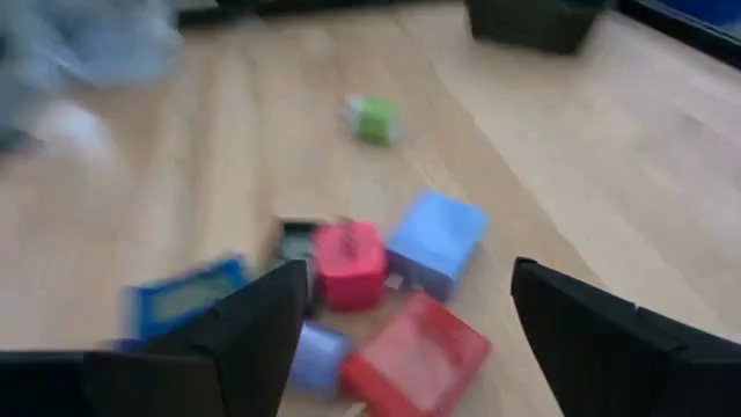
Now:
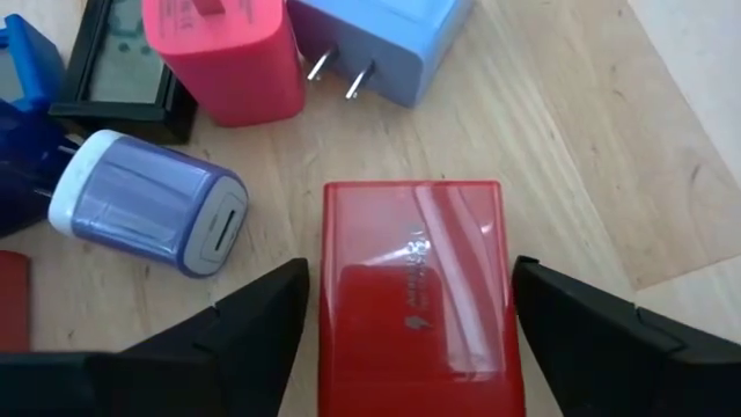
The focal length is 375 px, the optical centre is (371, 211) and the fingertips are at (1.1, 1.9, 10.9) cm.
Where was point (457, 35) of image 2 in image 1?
[471, 263]
